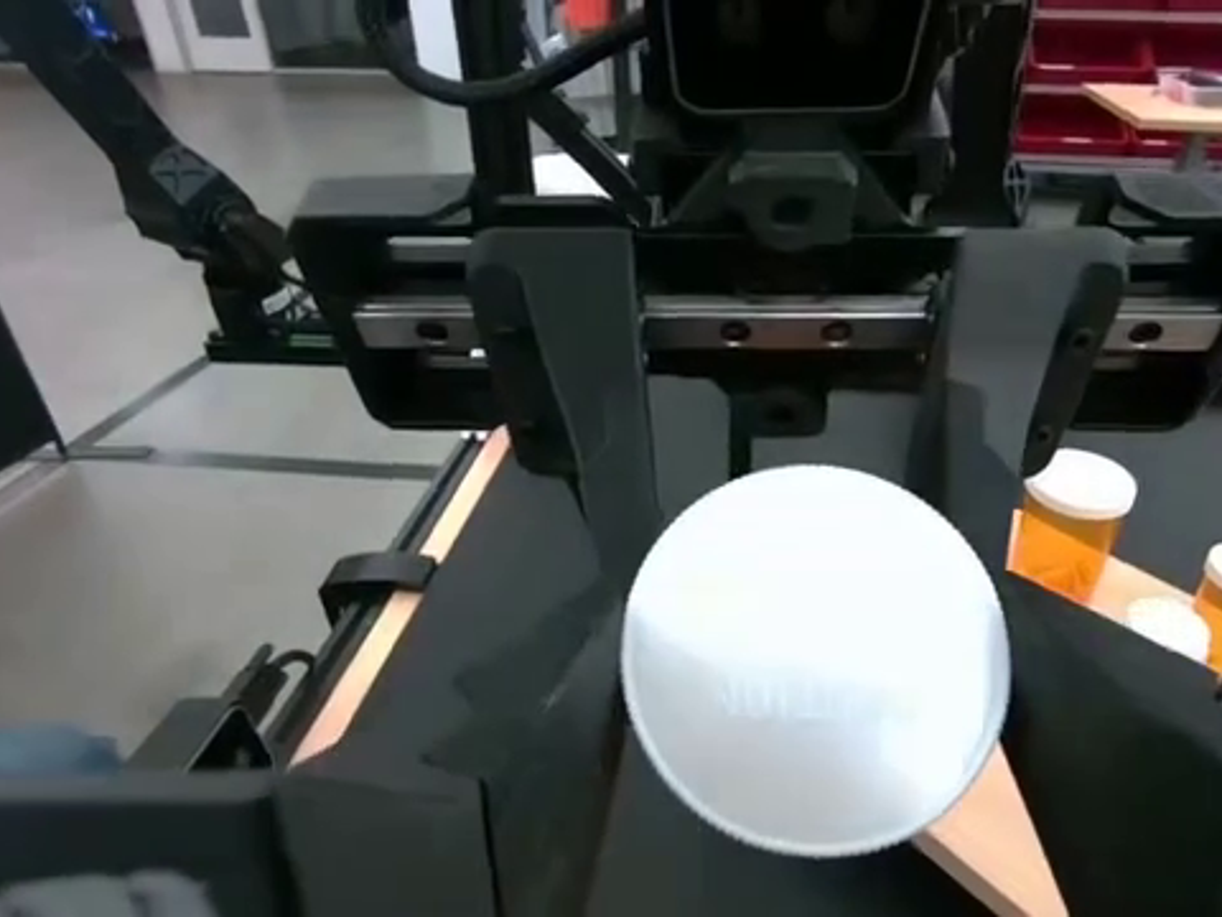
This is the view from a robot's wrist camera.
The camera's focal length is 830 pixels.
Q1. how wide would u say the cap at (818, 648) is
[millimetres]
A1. Approx. 44 millimetres.

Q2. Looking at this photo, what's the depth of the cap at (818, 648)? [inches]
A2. Approx. 3.7 inches.

